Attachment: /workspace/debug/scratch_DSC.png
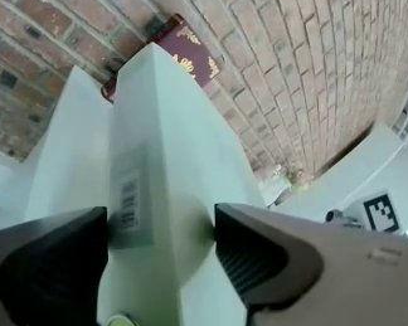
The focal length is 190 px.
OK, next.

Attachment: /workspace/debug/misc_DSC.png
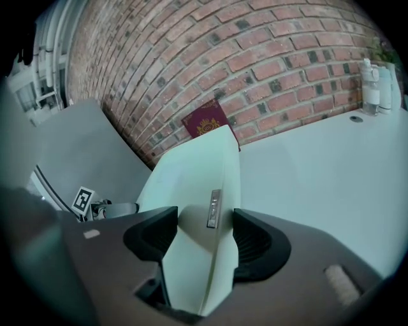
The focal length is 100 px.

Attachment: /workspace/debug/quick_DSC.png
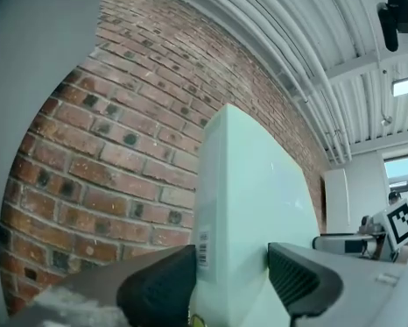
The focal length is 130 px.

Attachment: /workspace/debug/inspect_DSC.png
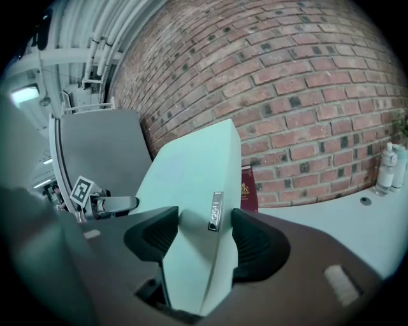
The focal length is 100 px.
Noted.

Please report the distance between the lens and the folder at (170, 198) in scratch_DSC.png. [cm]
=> 8.9 cm
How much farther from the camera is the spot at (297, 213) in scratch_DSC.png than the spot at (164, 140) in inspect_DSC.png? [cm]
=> 94.0 cm
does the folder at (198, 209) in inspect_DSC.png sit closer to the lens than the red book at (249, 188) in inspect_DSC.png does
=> Yes
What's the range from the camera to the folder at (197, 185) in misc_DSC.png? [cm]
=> 10.2 cm
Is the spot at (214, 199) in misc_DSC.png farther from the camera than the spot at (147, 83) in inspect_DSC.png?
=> No
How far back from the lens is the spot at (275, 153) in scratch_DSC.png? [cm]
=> 94.3 cm
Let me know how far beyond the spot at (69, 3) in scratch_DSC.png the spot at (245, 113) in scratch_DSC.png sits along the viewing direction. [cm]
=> 42.8 cm
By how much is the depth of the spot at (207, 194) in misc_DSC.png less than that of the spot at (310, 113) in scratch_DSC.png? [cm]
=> 70.8 cm
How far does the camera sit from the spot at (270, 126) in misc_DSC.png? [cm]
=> 30.9 cm
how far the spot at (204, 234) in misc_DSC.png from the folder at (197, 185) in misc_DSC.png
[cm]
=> 4.9 cm
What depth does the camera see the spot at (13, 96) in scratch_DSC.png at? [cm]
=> 26.2 cm
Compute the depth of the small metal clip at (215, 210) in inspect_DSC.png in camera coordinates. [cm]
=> 8.2 cm
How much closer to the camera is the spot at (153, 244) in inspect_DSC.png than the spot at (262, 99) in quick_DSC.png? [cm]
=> 76.3 cm
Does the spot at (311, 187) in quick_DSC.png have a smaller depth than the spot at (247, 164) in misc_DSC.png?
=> No
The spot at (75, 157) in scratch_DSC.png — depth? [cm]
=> 22.9 cm
